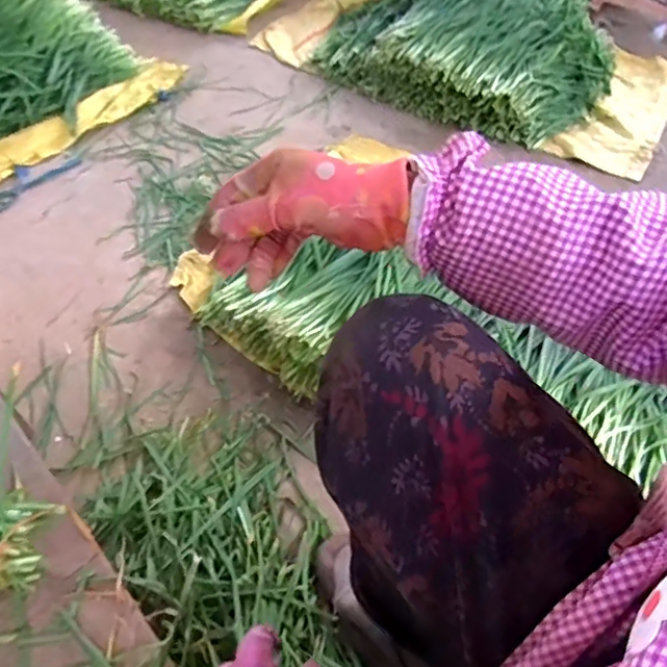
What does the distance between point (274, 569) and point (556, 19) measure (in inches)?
51.01

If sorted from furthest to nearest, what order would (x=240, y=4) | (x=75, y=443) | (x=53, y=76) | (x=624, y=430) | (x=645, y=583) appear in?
(x=240, y=4)
(x=53, y=76)
(x=75, y=443)
(x=624, y=430)
(x=645, y=583)

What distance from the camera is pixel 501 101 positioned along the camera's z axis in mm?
1235

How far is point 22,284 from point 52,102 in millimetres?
462

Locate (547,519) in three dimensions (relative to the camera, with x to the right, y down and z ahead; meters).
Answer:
(0.124, 0.108, 0.354)

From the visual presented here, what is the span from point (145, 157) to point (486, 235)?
1.016 meters

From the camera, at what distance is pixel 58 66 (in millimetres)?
1277

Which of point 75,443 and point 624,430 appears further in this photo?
point 75,443

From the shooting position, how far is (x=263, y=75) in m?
1.407

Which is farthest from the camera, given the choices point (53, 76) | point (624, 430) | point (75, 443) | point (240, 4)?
point (240, 4)

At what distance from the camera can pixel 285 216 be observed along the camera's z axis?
38.0 cm

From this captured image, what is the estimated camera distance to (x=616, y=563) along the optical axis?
0.343 m

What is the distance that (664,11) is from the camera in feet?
6.138

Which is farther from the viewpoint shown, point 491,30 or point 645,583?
point 491,30

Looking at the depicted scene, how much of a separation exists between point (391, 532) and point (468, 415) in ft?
0.288

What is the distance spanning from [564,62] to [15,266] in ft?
3.904

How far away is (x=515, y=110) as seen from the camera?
1244mm

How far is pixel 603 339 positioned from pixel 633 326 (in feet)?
0.070

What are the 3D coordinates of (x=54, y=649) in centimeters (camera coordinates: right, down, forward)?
(-21.0, 23.8, 47.9)

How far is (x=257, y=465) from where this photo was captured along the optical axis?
79.8 cm

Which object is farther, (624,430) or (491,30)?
(491,30)

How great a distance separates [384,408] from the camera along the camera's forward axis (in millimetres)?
357

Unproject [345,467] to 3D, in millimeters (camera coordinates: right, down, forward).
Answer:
(8, 84, 386)
